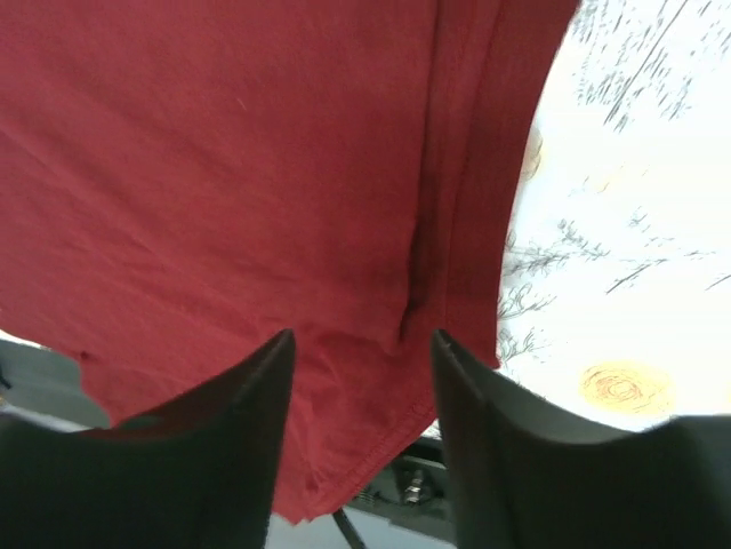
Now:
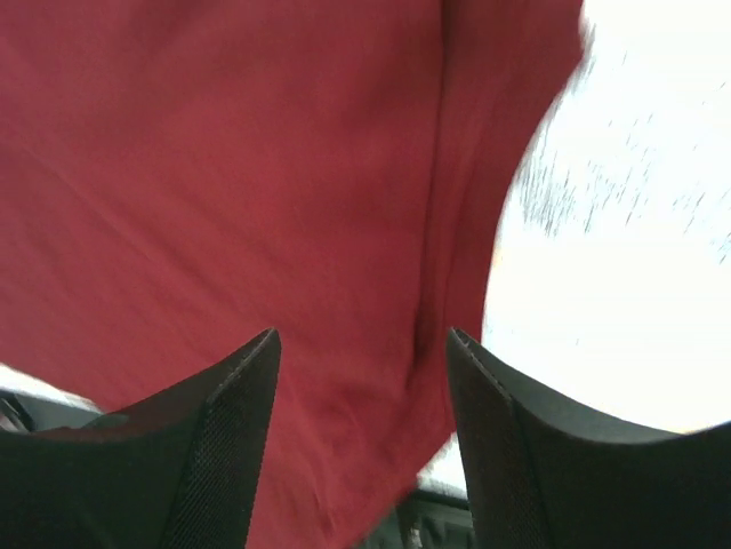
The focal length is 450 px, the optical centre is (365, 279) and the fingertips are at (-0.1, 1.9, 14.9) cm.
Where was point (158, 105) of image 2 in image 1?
out of view
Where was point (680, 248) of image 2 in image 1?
out of view
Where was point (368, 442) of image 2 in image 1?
[355, 401]
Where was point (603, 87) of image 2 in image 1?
out of view
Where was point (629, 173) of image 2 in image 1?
out of view
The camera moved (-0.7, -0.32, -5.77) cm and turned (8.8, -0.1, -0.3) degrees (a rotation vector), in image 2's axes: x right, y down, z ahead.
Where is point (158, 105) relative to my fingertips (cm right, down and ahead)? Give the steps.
In image 1: out of view, so can't triangulate
Estimated depth: about 21.7 cm
Right of the camera: about -10.1 cm
Down from the camera: about -8.5 cm
Offset = (right, down, depth) - fingertips = (-10.1, -8.5, 21.7) - (-0.1, 1.9, 14.9) = (-10.0, -10.4, 6.8) cm
Between the fingers? no
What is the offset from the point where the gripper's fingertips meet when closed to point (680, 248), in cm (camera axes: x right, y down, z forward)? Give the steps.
In image 1: out of view, so can't triangulate
Estimated depth: about 16.8 cm
Right of the camera = (x - centre x) * depth / focal length = (680 - 365) * 16.8 / 450 = 11.8 cm
Down from the camera = (y - centre y) * depth / focal length = (248 - 279) * 16.8 / 450 = -1.2 cm
Offset = (right, down, depth) - fingertips = (11.8, -1.2, 16.8) - (-0.1, 1.9, 14.9) = (11.9, -3.1, 1.9) cm
Between the fingers? no
